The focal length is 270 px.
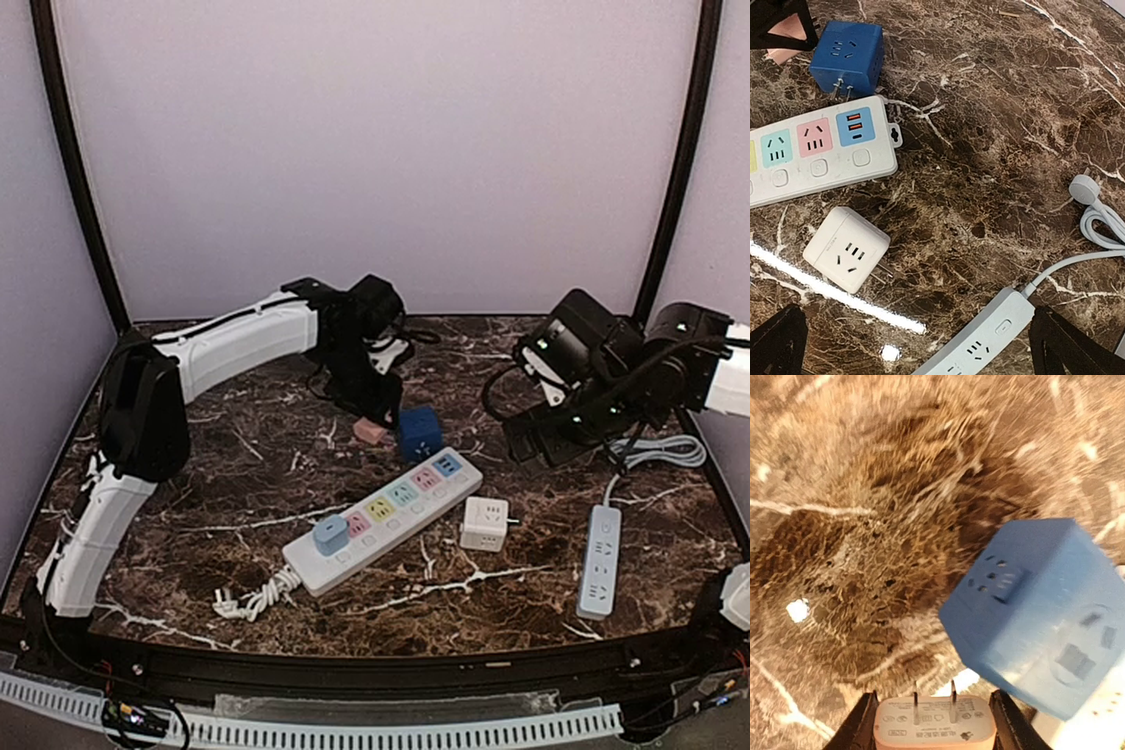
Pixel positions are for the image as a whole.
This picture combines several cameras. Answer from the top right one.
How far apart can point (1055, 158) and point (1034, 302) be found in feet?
0.56

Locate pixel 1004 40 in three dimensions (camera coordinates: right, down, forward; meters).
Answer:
(0.089, -0.190, 0.305)

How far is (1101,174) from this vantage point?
1.019ft

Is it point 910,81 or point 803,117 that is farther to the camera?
point 910,81

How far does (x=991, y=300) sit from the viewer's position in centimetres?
27.2

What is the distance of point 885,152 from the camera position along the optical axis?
24.3cm

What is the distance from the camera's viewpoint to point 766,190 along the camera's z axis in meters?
0.22

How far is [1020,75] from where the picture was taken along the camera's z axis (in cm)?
30.4

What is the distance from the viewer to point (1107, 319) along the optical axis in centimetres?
29.9

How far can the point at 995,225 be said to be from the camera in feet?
0.93

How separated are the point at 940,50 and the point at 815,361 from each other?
396mm

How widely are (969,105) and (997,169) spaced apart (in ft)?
0.25

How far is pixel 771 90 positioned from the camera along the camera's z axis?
260 mm

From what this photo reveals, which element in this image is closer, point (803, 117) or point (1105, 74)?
point (803, 117)

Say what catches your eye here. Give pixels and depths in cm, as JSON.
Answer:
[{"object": "white cube adapter", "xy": [846, 249], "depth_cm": 20.6}]

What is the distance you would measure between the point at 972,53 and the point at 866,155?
182 millimetres

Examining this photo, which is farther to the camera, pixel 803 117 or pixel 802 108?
pixel 802 108

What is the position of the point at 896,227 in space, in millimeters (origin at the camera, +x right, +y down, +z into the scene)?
(-42, 40, 270)
